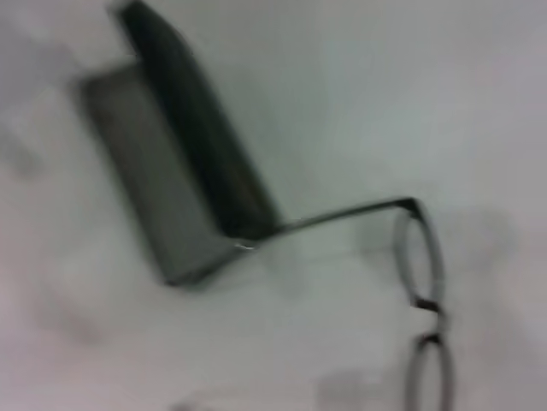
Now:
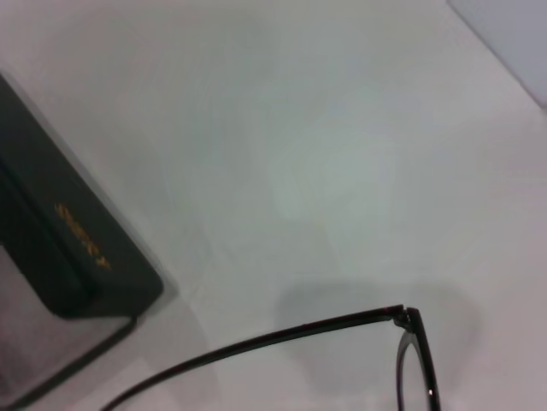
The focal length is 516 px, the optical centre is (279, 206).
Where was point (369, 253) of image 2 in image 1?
[440, 192]
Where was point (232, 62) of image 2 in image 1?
[342, 27]
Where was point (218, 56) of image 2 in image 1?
[331, 20]
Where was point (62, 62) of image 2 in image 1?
[208, 23]
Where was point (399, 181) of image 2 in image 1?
[472, 136]
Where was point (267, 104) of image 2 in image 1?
[368, 65]
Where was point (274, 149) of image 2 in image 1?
[371, 103]
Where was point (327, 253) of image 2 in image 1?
[406, 190]
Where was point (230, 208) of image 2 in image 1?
[332, 149]
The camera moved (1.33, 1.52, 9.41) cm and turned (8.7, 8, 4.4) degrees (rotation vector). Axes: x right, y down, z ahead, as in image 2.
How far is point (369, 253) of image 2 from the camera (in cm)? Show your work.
Same point in image 1: (440, 192)
Lens distortion: small
Without the rotation = (440, 192) rotated by (-8.7, -8, -4.4) degrees = (366, 261)
Disparity in y = 261 - 253 = 8 px, too small to triangulate
Depth by eye ~ 30.2 cm
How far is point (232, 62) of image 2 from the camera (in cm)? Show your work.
Same point in image 1: (342, 27)
Lens distortion: small
Without the rotation = (342, 27) rotated by (-8.7, -8, -4.4) degrees = (258, 110)
Disparity in y = 110 - 62 = 48 px
Pixels from centre = 110 - 206 = -96 px
Depth = (focal length * move down - pixels from centre * move ahead) / disparity = (516 * 1.52 - (-96) * 9.41) / 48 = (784.32 - (-903.36)) / 48 = 1687.68 / 48 = 35.2 cm
